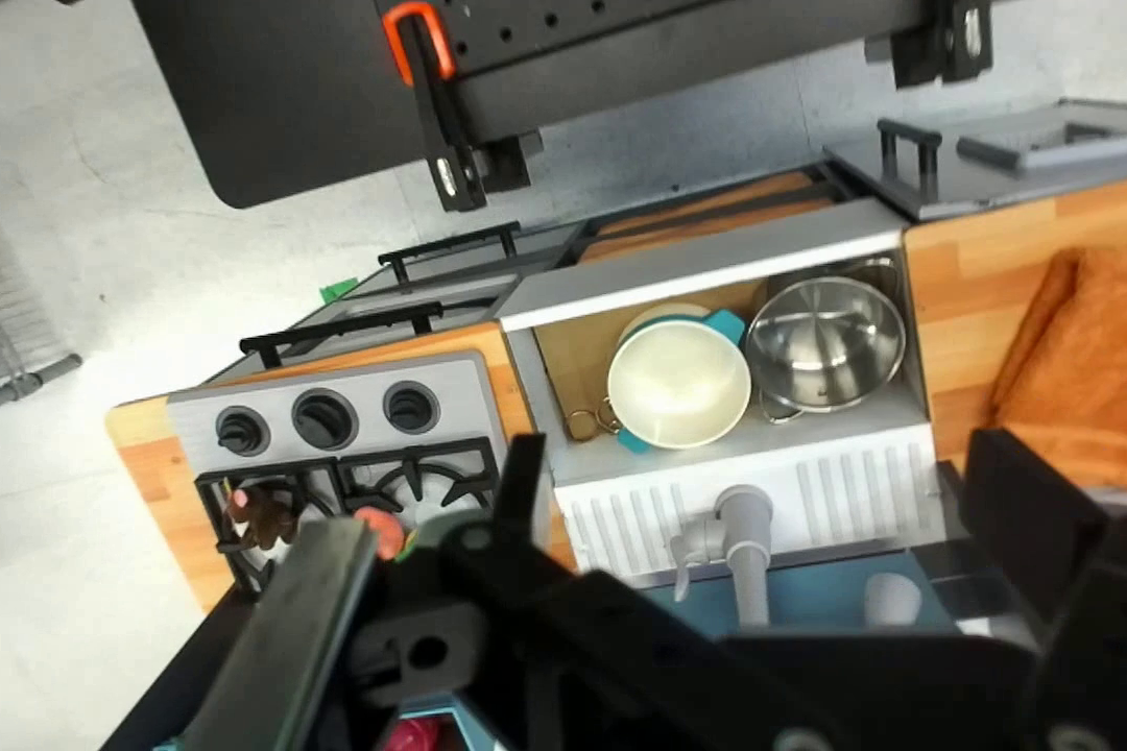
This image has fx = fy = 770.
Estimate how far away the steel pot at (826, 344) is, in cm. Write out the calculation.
Real size ≈ 11.8 cm
Opposite edges: (813, 278), (839, 409)
Size in pixels = √((839 − 813)² + (409 − 278)²) = 134 px
Distance = focal length × real size / size in pixels = 770 × 11.8 / 134 = 67.8 cm
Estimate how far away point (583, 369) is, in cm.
73.1
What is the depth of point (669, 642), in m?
0.084
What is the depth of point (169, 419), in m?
0.692
